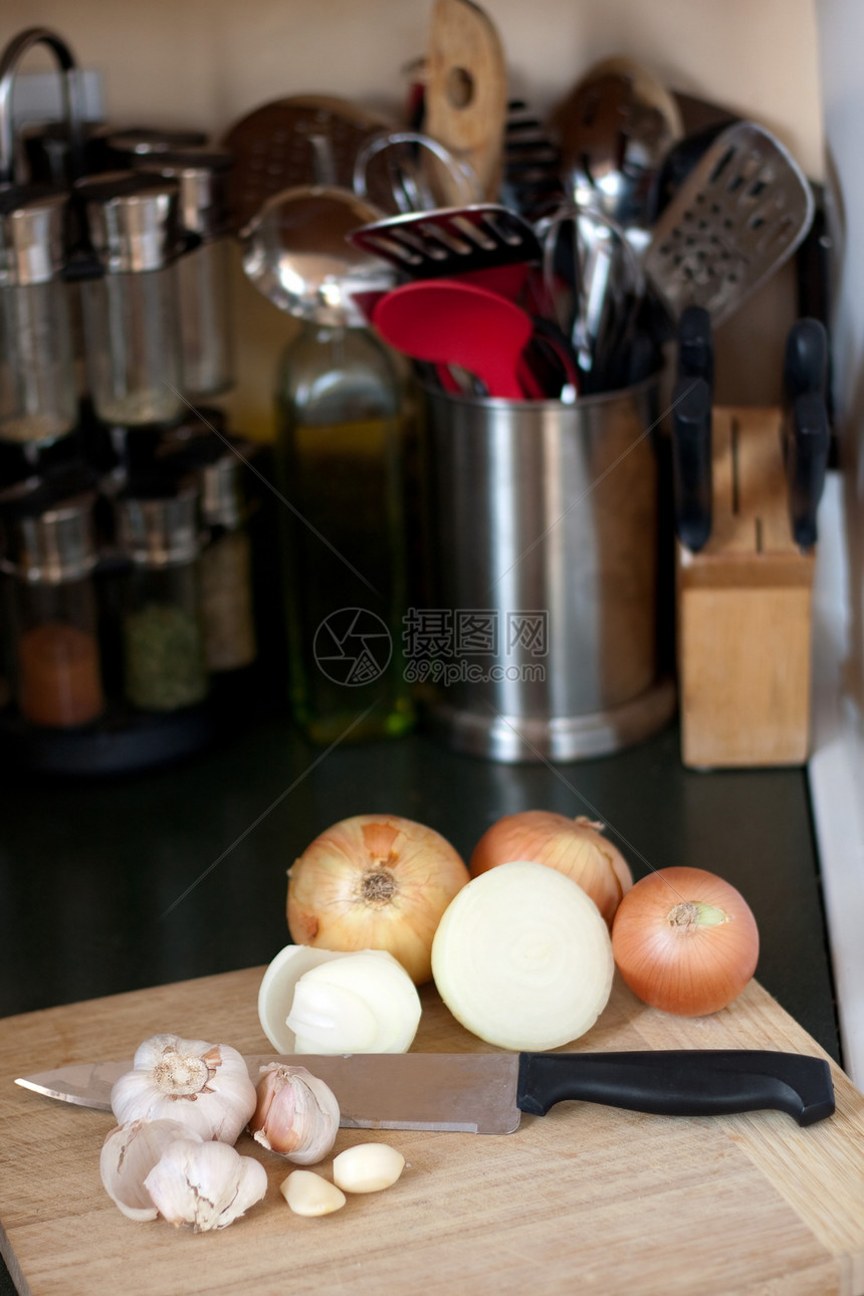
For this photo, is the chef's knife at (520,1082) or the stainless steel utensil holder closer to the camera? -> the chef's knife
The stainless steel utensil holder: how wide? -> 4.4 inches
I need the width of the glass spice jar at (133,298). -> 1.8 inches
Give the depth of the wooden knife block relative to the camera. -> 41.3 inches
